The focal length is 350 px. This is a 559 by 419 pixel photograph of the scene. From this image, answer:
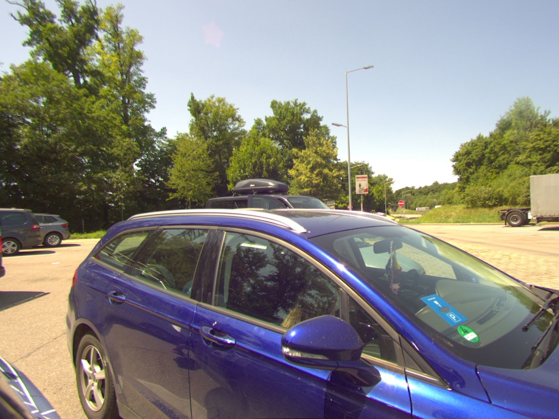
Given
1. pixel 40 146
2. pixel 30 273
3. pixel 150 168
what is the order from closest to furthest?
pixel 30 273 < pixel 40 146 < pixel 150 168

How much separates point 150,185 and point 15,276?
33661 mm

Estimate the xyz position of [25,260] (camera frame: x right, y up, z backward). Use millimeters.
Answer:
(-8553, -1680, -12227)

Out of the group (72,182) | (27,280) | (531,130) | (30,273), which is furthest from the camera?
(531,130)

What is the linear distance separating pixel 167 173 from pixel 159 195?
8.33 feet

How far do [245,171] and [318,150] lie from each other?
13.2 metres

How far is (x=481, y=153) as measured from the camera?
4487 cm

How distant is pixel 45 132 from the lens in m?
27.9

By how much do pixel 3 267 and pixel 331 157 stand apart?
19911mm

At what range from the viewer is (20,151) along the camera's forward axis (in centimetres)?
2371

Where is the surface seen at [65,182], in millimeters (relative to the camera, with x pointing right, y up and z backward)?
(-14882, 1804, -25070)

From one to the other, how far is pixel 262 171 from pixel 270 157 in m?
1.82

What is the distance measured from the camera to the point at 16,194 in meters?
25.2

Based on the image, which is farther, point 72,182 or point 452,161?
point 452,161

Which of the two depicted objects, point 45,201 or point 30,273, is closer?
point 30,273

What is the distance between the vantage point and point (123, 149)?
29.4 metres

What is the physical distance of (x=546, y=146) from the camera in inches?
1382

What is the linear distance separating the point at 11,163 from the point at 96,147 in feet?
19.0

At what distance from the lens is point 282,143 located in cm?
7272

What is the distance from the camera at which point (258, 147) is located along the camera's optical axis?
123ft

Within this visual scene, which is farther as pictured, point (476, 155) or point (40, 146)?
point (476, 155)

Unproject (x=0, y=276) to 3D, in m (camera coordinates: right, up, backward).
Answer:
(-5.28, -1.23, -6.89)

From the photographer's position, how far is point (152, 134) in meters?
43.9
